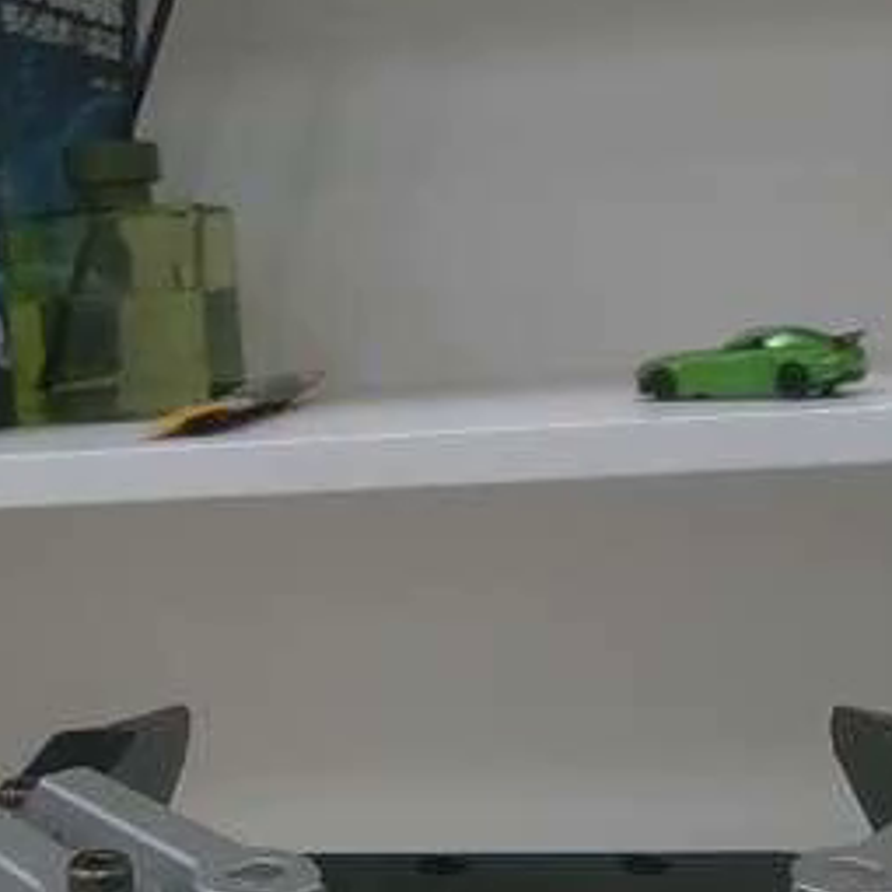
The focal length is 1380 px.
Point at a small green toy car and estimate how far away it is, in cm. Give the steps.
Position in the image: (781, 362)
Endpoints: (641, 365), (865, 360)
Apparent size = sqrt((865 - 641)**2 + (365 - 360)**2) = 224 px
Physical size ~ 7.9 cm
Distance = focal length * physical size / apparent size = 1380 * 7.9 / 224 = 48.7 cm
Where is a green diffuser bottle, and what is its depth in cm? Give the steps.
Position in the image: (124, 285)
Endpoints: (11, 287), (231, 271)
Apparent size = sqrt((231 - 11)**2 + (287 - 271)**2) = 221 px
Physical size ~ 9.3 cm
Distance = focal length * physical size / apparent size = 1380 * 9.3 / 221 = 58.1 cm
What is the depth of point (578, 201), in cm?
67.5
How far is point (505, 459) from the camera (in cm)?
45.0
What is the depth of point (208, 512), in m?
0.708
